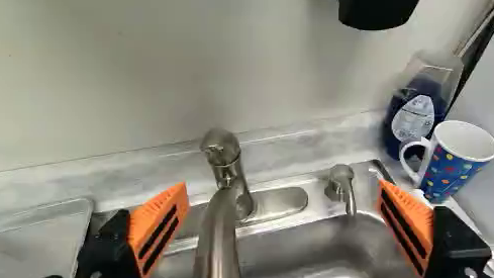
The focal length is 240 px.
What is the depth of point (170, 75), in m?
0.349
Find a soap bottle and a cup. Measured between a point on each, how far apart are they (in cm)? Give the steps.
Soap bottle: at (418, 106), depth ≈ 40.1 cm
Cup: at (461, 147), depth ≈ 37.1 cm
Difference across the image ≈ 8.2 cm
Depth difference = 40.1 − 37.1 = 3.0 cm
Straight-line distance = √(difference across the image² + depth difference²) = √(8.2² + 3.0²) = 8.7 cm
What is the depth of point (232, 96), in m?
0.402
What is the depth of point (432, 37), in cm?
40.7
